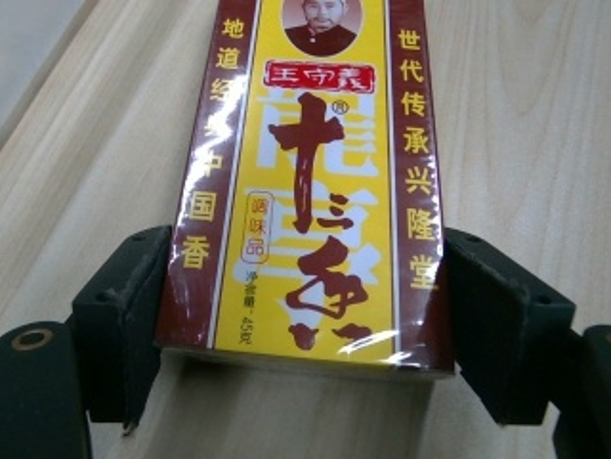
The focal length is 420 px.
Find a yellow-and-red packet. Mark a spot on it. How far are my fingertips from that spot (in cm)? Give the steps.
Where the fingertips would meet: pixel (299, 257), depth ≈ 11.4 cm
Yellow-and-red packet: pixel (306, 284), depth ≈ 8.0 cm
Forward = object depth − fingertip depth = 8.0 − 11.4 = -3.4 cm
Right of the fingertips ≈ -0.1 cm
Down from the fingertips ≈ 0.3 cm
Distance = √(forward² + right² + down²) = √((-3.4)² + (-0.1)² + 0.3²) = 3.4 cm
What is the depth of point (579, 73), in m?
0.14
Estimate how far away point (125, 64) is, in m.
0.14
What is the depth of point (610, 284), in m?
0.11
